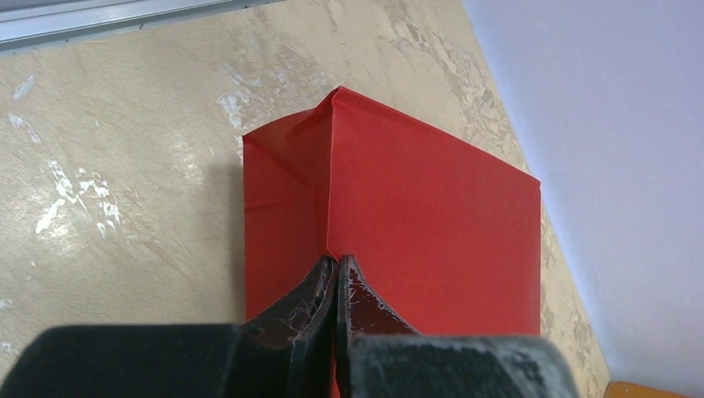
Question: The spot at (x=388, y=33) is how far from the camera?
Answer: 330 millimetres

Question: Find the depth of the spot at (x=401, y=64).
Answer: 335 millimetres

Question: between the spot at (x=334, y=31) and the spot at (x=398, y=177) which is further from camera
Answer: The spot at (x=334, y=31)

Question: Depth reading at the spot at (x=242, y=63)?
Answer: 240 millimetres

